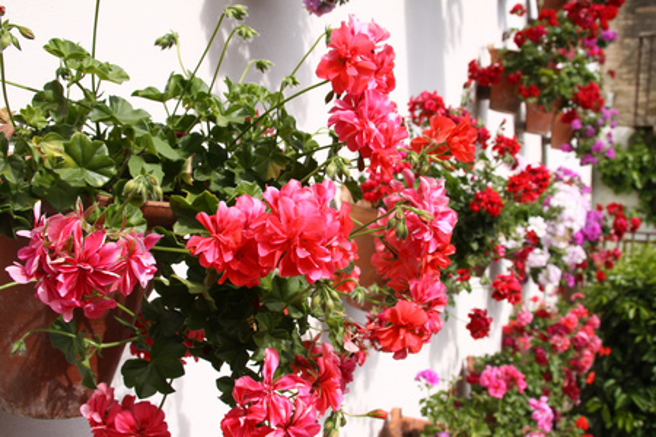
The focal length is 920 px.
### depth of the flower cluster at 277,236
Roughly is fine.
703 mm

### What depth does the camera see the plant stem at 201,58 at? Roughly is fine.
791 mm

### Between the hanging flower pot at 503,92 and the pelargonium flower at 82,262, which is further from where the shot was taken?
the hanging flower pot

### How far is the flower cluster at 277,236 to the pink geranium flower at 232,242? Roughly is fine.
36 mm

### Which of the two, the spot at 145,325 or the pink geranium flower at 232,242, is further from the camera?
the spot at 145,325

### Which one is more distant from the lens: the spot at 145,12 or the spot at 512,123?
the spot at 512,123

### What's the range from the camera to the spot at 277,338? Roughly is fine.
795 mm

